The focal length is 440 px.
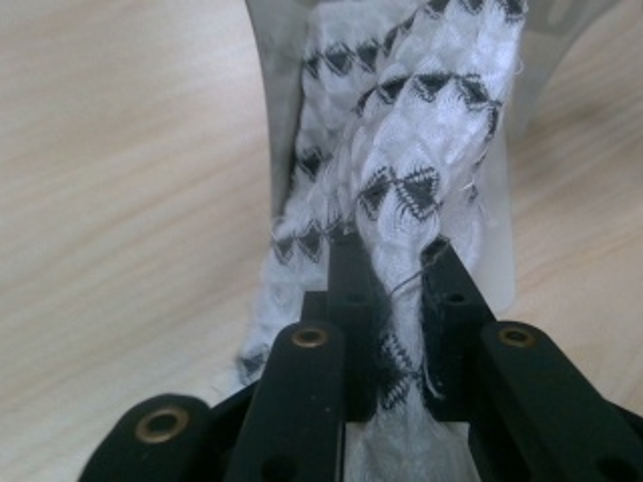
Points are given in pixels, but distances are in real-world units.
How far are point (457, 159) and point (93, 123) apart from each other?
0.157 m

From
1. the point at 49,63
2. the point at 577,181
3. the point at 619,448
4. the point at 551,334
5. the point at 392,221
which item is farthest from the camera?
the point at 49,63

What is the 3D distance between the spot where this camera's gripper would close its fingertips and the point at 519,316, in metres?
0.064

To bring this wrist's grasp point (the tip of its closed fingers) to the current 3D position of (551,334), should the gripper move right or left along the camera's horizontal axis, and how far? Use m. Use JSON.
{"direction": "right", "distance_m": 0.062}

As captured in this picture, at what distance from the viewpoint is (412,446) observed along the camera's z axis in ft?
0.257

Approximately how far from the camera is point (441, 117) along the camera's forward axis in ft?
0.309

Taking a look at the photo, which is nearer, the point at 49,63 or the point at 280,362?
the point at 280,362

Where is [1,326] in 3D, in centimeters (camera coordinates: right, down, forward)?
(-10.0, 2.7, 14.1)

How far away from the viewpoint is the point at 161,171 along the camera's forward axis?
173 millimetres

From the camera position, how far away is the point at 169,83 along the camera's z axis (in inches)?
7.79

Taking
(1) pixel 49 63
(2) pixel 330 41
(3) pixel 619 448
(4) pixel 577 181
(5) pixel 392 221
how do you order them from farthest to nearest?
(1) pixel 49 63 > (4) pixel 577 181 > (2) pixel 330 41 > (5) pixel 392 221 > (3) pixel 619 448

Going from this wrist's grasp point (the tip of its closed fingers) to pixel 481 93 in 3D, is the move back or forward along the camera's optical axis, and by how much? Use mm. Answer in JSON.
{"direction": "back", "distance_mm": 18}

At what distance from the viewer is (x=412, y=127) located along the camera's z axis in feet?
0.309

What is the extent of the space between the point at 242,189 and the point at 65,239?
6.4cm

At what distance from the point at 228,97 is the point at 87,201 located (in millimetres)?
73

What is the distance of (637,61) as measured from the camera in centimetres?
21.8

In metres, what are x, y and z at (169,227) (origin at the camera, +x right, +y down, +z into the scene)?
(-0.054, -0.005, 0.160)

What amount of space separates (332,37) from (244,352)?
3.57 inches

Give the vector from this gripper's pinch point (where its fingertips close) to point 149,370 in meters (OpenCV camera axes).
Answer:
(-0.068, 0.032, 0.022)

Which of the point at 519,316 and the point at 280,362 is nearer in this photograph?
the point at 280,362

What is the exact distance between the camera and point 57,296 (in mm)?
147

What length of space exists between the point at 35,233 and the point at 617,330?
0.206 metres

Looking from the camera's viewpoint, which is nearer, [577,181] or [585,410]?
[585,410]

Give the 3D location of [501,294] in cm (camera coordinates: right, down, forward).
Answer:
(6.3, 1.9, 14.9)

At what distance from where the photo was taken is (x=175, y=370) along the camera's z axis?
135mm

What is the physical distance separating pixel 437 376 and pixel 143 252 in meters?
0.116

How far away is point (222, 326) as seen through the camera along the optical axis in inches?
5.60
